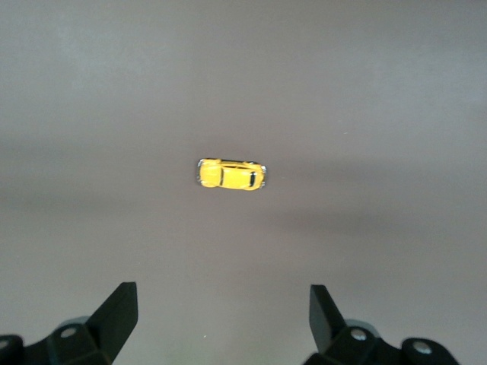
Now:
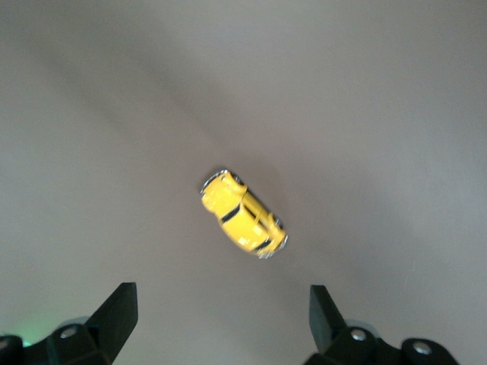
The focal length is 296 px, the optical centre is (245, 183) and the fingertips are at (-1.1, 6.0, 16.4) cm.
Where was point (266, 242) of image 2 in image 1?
[253, 175]
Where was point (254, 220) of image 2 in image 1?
[236, 168]
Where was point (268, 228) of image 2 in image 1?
[248, 167]
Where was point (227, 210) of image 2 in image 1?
[218, 176]
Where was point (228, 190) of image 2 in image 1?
[211, 166]
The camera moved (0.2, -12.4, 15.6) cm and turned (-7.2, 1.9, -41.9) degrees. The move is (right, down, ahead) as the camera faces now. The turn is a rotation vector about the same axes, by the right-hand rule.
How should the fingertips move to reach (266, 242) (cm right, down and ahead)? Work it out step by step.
Match in image 1: (253, 175)
Lens distortion: small
With the camera's turn undone = (253, 175) rotated by (7.2, -1.9, 41.9) degrees = (260, 145)
Disparity in y = 145 - 242 = -97 px
Pixels from centre = 145 - 183 = -38 px
Depth = (focal length × move down - pixels from centre × move ahead) / disparity = (296 × (-12.4) - (-38) × 15.6) / (-97) = (-3670.4 - (-592.8)) / (-97) = -3077.6 / (-97) = 31.7 cm
Right of the camera = (x - centre x) × depth / focal length = (266 - 245) × 31.7 / 296 = 2.2 cm
Down from the camera = (y - centre y) × depth / focal length = (242 - 183) × 31.7 / 296 = 6.3 cm
Offset = (right, down, depth) - fingertips = (2.2, 6.3, 31.7) - (-1.1, 6.0, 16.4) = (3.3, 0.3, 15.3) cm
Would closing now pinch that exact spot? no
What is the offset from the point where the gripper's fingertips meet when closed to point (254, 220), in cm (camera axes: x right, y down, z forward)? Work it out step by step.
Match in image 1: (236, 168)
Lens distortion: small
With the camera's turn undone = (236, 168) rotated by (7.2, -1.9, 41.9) degrees = (252, 128)
Disparity in y = 128 - 220 = -92 px
Pixels from centre = 128 - 183 = -55 px
Depth = (focal length × move down - pixels from centre × move ahead) / disparity = (296 × (-12.4) - (-55) × 15.6) / (-92) = (-3670.4 - (-858)) / (-92) = -2812.4 / (-92) = 30.6 cm
Right of the camera = (x - centre x) × depth / focal length = (254 - 245) × 30.6 / 296 = 0.9 cm
Down from the camera = (y - centre y) × depth / focal length = (220 - 183) × 30.6 / 296 = 3.8 cm
Offset = (right, down, depth) - fingertips = (0.9, 3.8, 30.6) - (-1.1, 6.0, 16.4) = (2.0, -2.2, 14.2) cm
Would closing now pinch that exact spot? no
